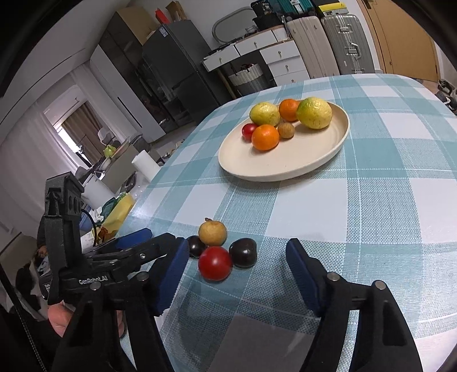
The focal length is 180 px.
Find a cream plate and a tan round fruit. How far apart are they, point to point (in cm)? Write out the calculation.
Cream plate: at (286, 160), depth ≈ 21.6 cm
Tan round fruit: at (213, 232), depth ≈ 16.6 cm
Difference across the image ≈ 11.8 cm
Depth difference = 21.6 − 16.6 = 5.0 cm
Total distance = √(difference across the image² + depth difference²) = √(11.8² + 5.0²) = 12.8 cm
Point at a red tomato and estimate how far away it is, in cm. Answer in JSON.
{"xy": [215, 263], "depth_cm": 14.0}
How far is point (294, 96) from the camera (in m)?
0.360
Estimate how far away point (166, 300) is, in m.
0.070
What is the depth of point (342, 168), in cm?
16.8
